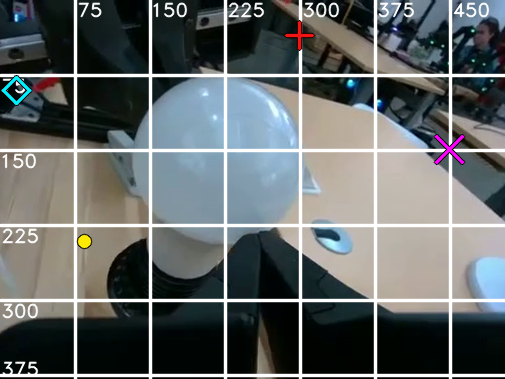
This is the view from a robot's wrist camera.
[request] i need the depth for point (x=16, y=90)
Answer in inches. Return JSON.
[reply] {"value_in": 6.6}
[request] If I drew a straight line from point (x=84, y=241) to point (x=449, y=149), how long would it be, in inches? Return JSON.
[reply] {"value_in": 159.5}
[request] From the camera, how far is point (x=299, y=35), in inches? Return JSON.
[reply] {"value_in": 130.7}
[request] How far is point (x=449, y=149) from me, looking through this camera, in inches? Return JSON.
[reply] {"value_in": 145.9}
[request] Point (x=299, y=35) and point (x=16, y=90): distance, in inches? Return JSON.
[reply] {"value_in": 138.2}
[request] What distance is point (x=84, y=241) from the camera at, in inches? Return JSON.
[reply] {"value_in": 15.2}
